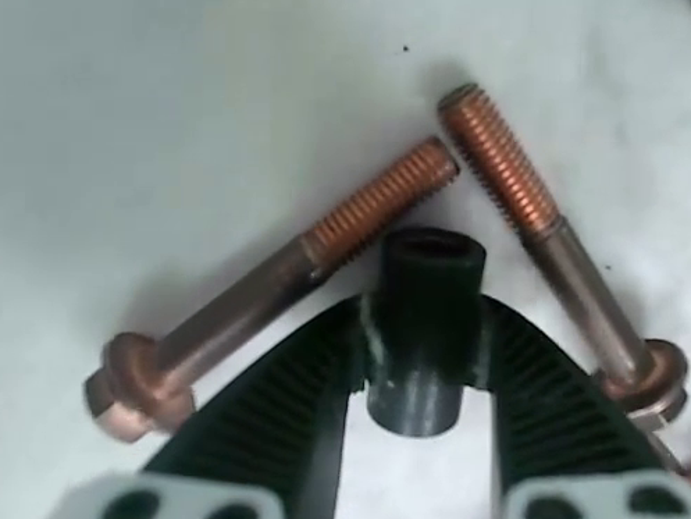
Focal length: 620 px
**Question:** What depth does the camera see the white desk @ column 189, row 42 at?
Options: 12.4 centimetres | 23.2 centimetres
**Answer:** 12.4 centimetres

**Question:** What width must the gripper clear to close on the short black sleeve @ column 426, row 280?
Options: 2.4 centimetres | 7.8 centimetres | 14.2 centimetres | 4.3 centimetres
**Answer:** 2.4 centimetres

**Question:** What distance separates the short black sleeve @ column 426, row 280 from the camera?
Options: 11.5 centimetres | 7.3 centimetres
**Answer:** 11.5 centimetres

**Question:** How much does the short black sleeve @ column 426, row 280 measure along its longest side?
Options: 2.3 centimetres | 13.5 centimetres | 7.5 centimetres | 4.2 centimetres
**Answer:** 4.2 centimetres

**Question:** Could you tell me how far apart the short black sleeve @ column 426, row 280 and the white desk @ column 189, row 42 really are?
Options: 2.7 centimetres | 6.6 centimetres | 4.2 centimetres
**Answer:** 6.6 centimetres

